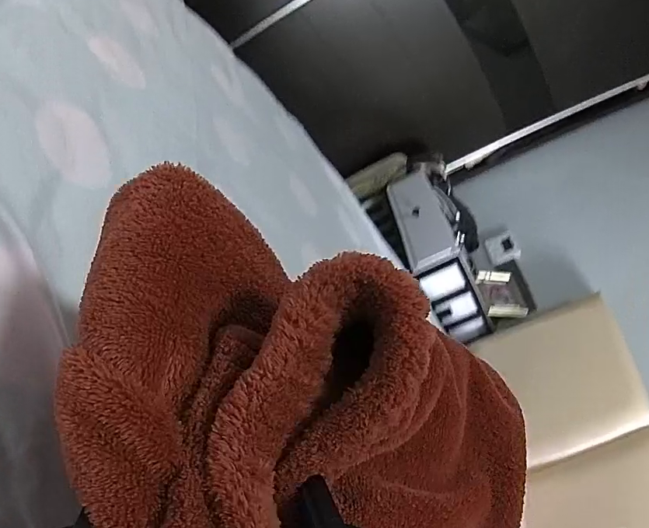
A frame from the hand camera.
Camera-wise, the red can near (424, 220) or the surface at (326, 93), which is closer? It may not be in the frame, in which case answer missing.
missing

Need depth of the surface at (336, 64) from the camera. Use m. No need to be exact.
1.7

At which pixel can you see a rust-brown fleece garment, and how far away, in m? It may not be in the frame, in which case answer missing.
(247, 396), 0.1 m

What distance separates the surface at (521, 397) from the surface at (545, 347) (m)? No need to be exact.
0.2

